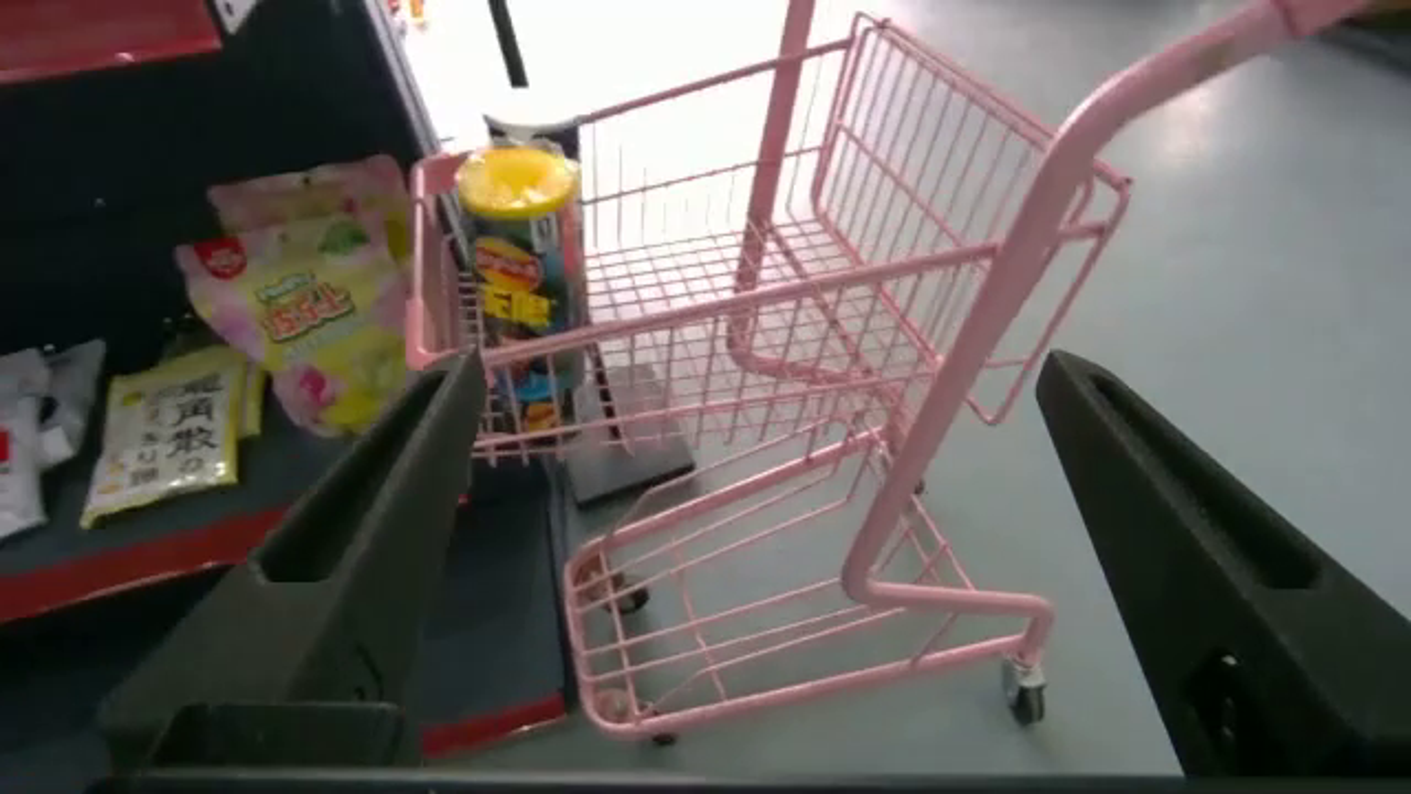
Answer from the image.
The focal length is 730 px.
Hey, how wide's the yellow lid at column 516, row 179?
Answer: 68 mm
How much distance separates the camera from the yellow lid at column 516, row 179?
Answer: 412 mm
